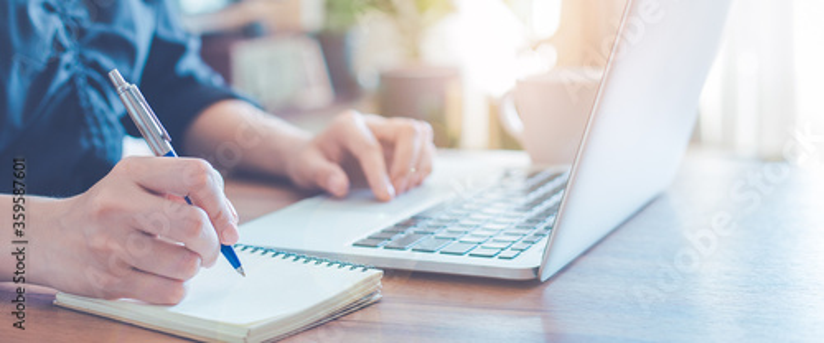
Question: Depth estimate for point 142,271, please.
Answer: About 65.9 cm from the camera.

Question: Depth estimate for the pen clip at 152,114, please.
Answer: About 70.1 cm from the camera.

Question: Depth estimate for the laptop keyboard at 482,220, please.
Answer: About 81.4 cm from the camera.

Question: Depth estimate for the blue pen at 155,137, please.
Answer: About 70.3 cm from the camera.

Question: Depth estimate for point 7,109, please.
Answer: About 92.4 cm from the camera.

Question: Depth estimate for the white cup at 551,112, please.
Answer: About 99.7 cm from the camera.

